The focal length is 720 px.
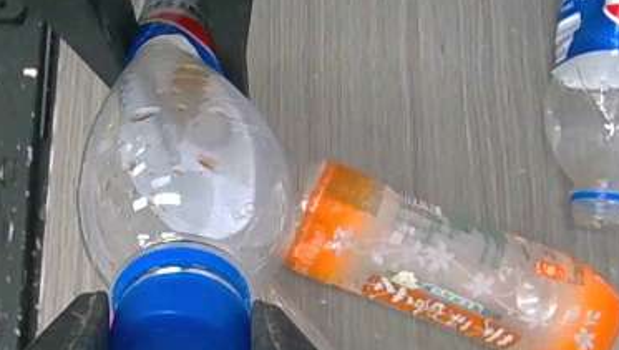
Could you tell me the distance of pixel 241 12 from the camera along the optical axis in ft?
0.730

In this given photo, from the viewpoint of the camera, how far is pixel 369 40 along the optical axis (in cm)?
47.8

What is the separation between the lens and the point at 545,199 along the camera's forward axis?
460 millimetres

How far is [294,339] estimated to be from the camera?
117mm

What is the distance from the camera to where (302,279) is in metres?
0.433

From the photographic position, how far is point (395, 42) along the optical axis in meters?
0.479

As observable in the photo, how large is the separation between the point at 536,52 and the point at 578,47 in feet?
0.144

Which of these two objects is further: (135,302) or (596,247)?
(596,247)

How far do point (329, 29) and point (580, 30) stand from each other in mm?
145

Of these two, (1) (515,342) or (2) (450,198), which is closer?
(1) (515,342)

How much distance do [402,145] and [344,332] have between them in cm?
12.2

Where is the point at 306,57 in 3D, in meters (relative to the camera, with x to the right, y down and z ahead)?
(-0.004, -0.075, 0.472)

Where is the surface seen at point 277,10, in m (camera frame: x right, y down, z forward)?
(-0.022, -0.106, 0.479)

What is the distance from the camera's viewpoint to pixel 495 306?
382 millimetres

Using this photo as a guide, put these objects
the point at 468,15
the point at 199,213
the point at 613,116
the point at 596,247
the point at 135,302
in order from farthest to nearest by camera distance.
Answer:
the point at 468,15 > the point at 596,247 > the point at 613,116 > the point at 199,213 > the point at 135,302

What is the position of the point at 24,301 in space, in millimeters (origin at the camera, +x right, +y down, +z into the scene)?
(-176, 77, 418)

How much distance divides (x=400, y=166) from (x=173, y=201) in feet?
0.978

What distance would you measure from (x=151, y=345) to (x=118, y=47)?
0.385ft

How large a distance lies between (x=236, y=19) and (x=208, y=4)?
11 millimetres

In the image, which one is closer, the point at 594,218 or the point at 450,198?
the point at 594,218

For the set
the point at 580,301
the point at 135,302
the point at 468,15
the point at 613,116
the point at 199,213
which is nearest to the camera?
the point at 135,302

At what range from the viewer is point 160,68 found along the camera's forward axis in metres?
0.198

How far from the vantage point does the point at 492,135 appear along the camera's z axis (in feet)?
1.537
